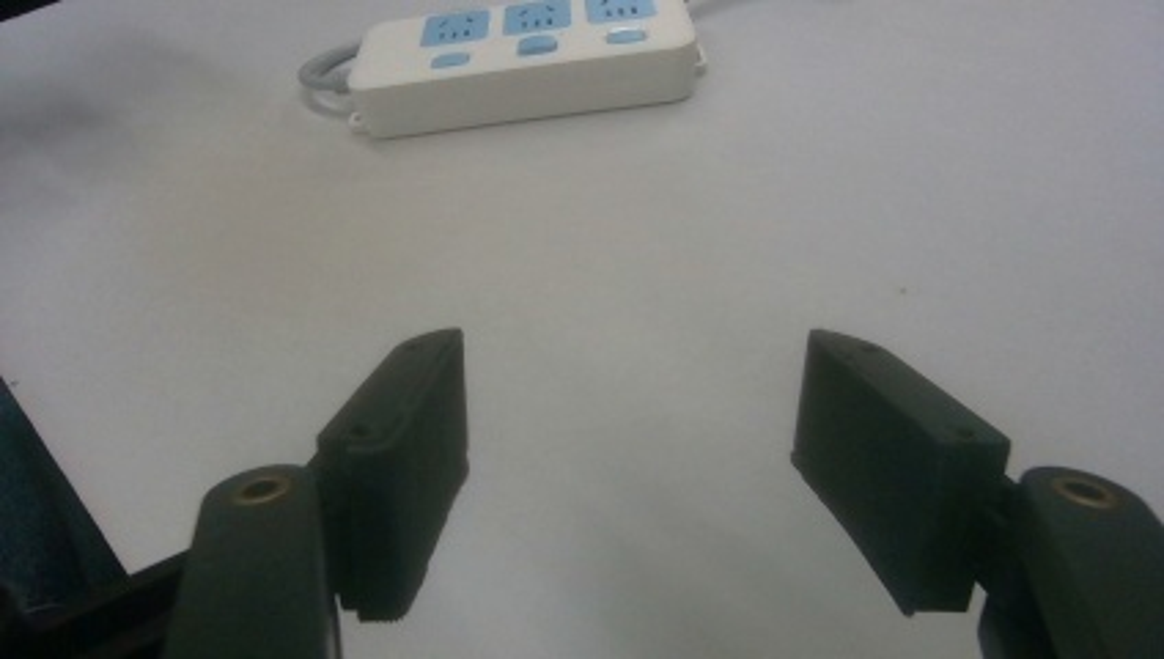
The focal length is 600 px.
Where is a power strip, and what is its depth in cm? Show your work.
Pixel: (547, 59)
Edge pixels: (350, 83), (696, 39)
Span in pixels = √((696 − 350)² + (83 − 39)²) = 349 px
True span ≈ 16.3 cm
Depth = focal length × true span ÷ span in pixels = 600 × 16.3 ÷ 349 = 28.0 cm
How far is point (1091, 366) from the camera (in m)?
0.18
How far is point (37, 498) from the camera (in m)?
0.19
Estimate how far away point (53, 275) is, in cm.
26.2
